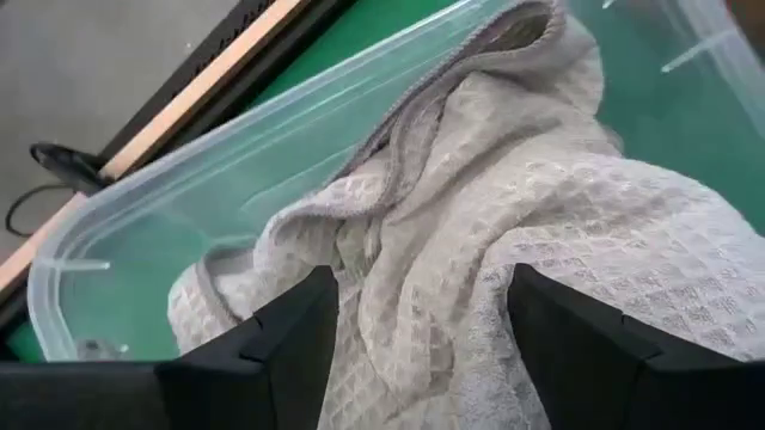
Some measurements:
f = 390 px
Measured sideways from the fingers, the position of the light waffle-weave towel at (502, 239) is 2.5 cm right.
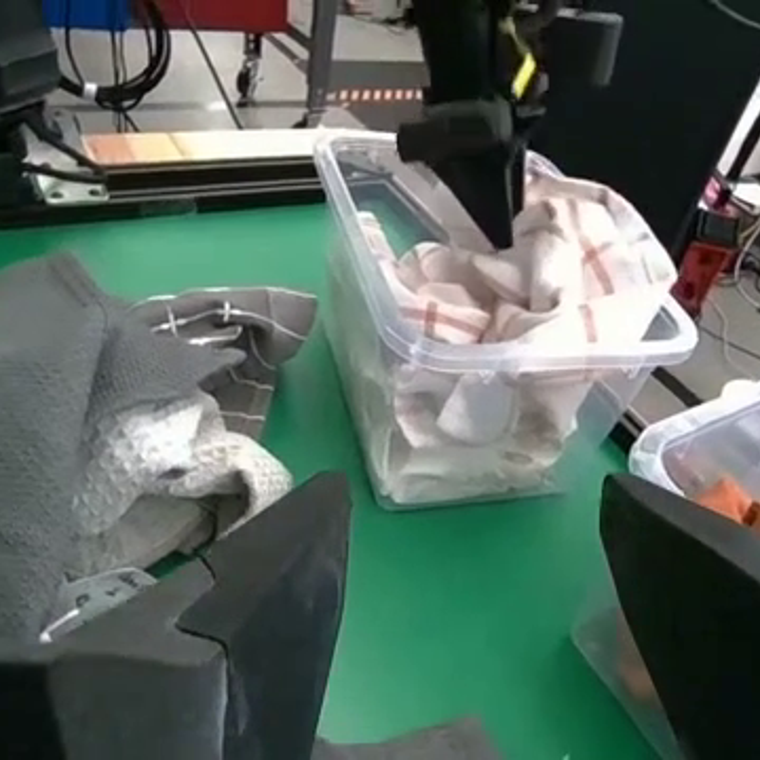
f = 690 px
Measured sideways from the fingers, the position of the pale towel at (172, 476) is 12.2 cm left.
